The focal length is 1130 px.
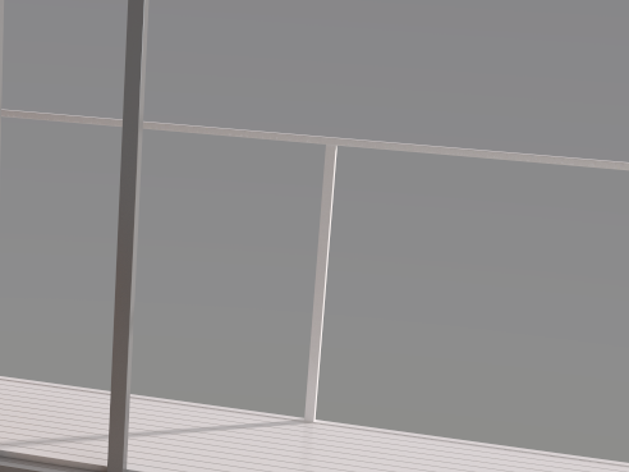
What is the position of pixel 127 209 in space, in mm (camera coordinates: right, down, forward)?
(-541, -77, 3258)

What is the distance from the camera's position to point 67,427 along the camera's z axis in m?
3.74

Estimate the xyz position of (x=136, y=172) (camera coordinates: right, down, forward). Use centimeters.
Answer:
(-51, -18, 324)

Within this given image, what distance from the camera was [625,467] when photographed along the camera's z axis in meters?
3.81

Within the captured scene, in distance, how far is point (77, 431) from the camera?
12.2 ft

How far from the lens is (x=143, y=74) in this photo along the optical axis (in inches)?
127

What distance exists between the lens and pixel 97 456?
3.51m

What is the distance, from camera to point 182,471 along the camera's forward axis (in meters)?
3.44

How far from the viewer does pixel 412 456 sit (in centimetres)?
375

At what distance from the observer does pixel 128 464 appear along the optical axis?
136 inches

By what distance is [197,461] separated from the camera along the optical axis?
354 centimetres

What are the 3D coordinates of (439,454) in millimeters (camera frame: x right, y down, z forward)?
(416, 731, 3783)
